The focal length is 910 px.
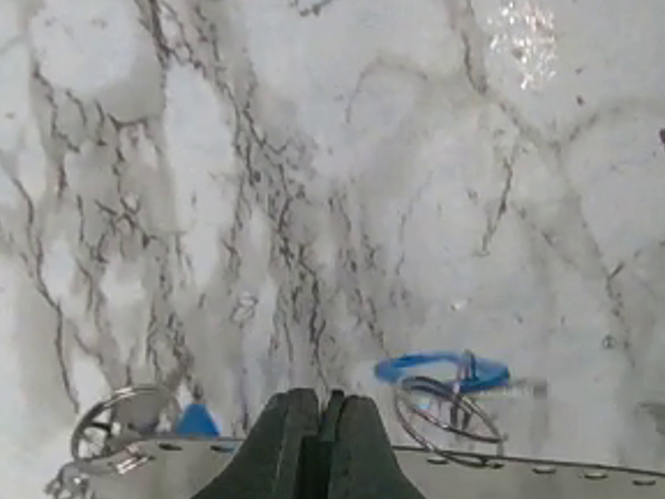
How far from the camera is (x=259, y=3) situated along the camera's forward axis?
30.5 cm

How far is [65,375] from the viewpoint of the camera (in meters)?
0.313

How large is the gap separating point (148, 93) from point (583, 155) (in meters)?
0.147

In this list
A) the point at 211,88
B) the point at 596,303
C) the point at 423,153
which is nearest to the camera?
the point at 596,303

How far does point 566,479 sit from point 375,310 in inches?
3.00

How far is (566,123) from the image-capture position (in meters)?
0.268

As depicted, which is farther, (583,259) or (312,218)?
(312,218)

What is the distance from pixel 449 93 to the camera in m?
0.281

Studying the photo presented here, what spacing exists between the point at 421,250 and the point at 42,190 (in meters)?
0.139

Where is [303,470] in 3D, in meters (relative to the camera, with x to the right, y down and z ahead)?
(-0.003, 0.026, 0.107)

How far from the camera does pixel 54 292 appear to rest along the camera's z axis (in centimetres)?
31.8

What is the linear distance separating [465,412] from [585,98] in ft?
0.327

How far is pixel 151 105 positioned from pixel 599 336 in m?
0.167

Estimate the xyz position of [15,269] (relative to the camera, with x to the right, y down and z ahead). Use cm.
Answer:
(-11.2, 0.7, 32.5)

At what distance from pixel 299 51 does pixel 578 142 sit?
95 mm

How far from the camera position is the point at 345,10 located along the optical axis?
0.295 metres

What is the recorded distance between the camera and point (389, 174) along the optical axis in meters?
0.284

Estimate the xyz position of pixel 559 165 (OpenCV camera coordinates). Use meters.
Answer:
(0.067, -0.025, 0.268)

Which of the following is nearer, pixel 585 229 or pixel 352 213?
pixel 585 229

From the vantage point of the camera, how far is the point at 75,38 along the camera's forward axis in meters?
0.327

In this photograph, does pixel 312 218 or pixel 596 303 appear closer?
pixel 596 303

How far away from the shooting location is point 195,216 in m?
0.304

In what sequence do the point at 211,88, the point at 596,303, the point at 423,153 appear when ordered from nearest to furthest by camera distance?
1. the point at 596,303
2. the point at 423,153
3. the point at 211,88
